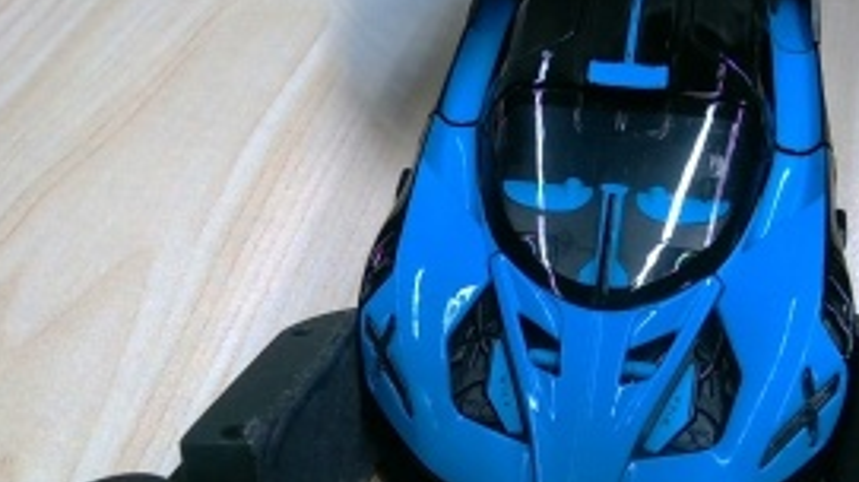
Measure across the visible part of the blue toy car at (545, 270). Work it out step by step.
Real size ≈ 6.1 cm
Opposite edges: (362, 285), (842, 247)
Apparent size = √((842 − 362)² + (285 − 247)²) = 482 px
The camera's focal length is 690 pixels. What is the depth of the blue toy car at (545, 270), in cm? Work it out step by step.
Depth = focal length × real size ÷ apparent size = 690 × 6.1 ÷ 482 = 8.7 cm
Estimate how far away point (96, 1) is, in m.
0.171
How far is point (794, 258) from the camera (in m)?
0.085
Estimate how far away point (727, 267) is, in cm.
8.6
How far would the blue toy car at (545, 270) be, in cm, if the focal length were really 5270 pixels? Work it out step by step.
Depth = focal length × real size ÷ apparent size = 5270 × 6.1 ÷ 482 = 66.7 cm
